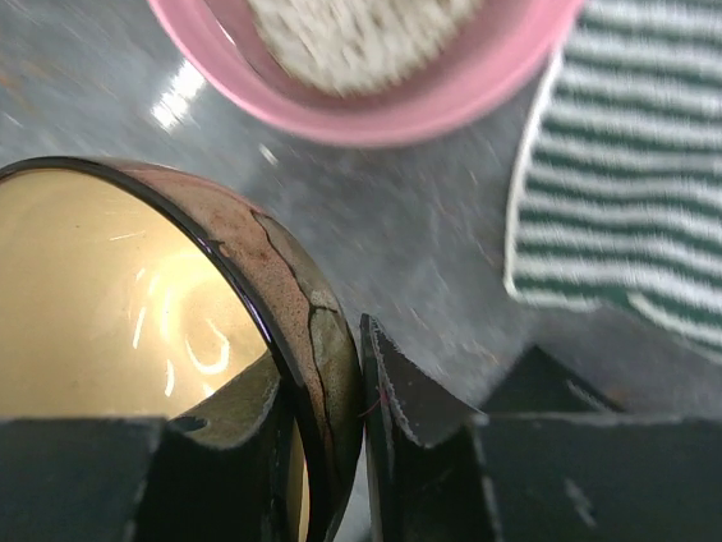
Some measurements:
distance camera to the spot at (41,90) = 23.8 cm.
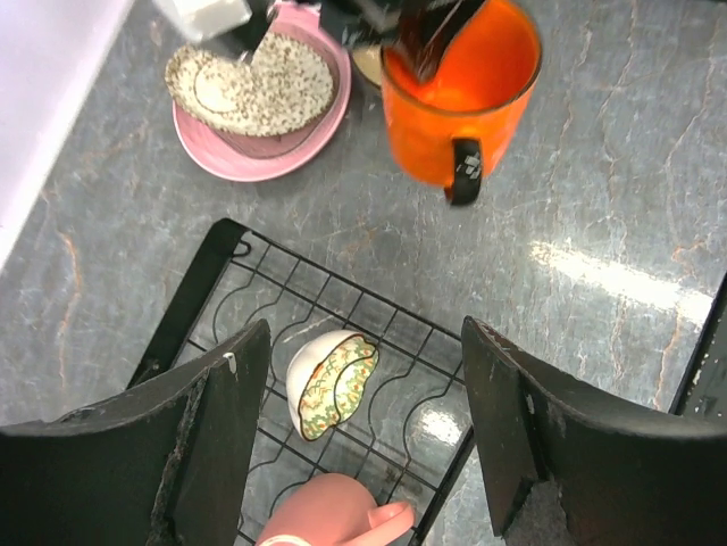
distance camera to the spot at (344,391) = 41.7 cm.
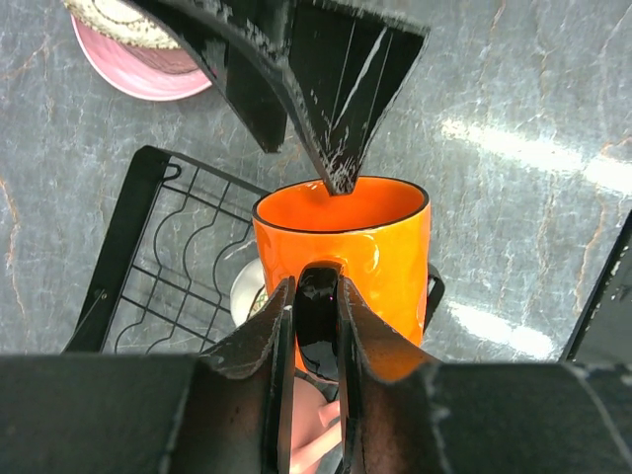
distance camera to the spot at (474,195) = 35.2 cm.
